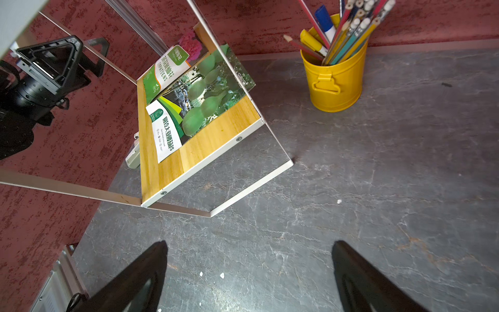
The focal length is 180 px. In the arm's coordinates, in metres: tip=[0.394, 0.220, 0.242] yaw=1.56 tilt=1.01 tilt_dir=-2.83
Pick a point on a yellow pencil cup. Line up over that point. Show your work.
Yellow pencil cup: at (335, 82)
Going straight down, the gripper lands at: (311, 249)
Gap right in the image ≈ 0.082 m
Gap up in the image ≈ 0.213 m
Image right, in the arm's axes = (cos(yaw), sin(yaw)) = (cos(1.56), sin(1.56)) = (0.011, 1.000)
Image up, in the arm's axes = (-sin(yaw), cos(yaw)) = (-1.000, 0.011)
Move = gap right · image right + gap up · image up = 0.082 · (0.011, 1.000) + 0.213 · (-1.000, 0.011) = (-0.212, 0.084) m
Target = tip + move = (0.394, 0.220) + (-0.212, 0.084) = (0.182, 0.304) m
Length of the move = √((-0.212)² + 0.084²) = 0.228 m
Lined up before moving (within 0.02 m)? 0.228 ≥ 0.02, so no
